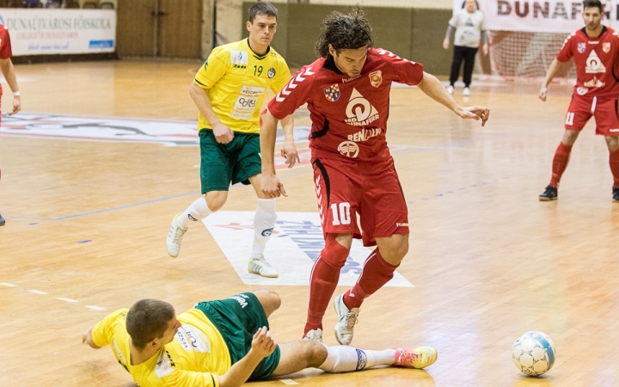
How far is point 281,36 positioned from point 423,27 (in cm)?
584

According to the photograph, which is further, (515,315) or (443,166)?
(443,166)

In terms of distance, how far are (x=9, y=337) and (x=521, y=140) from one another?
19.8m

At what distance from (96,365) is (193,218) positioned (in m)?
4.58

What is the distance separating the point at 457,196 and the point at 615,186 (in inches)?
68.4

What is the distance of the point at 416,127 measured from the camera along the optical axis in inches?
1280

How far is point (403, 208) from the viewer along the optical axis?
1060 centimetres

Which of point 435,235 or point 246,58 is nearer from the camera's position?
point 246,58

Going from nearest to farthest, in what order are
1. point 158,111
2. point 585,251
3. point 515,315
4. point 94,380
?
point 94,380
point 515,315
point 585,251
point 158,111

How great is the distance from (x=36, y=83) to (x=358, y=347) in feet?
109

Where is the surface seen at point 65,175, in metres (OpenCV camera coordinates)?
(-2.86, -0.21, 22.00)

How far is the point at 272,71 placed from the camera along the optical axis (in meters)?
14.3

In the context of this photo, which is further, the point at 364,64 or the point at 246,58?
the point at 246,58

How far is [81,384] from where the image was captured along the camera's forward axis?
9434mm

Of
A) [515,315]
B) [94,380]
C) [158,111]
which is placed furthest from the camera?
[158,111]

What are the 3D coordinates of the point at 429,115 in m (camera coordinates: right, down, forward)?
(2.31, -1.50, 36.22)

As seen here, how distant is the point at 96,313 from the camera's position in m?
11.8

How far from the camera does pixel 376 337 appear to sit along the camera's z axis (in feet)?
36.7

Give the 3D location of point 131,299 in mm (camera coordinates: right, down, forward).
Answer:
(-1182, 707, 12488)

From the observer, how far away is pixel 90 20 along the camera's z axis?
5733 centimetres

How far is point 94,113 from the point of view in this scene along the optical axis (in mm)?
33757

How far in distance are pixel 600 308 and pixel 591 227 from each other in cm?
548

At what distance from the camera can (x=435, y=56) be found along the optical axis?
175ft
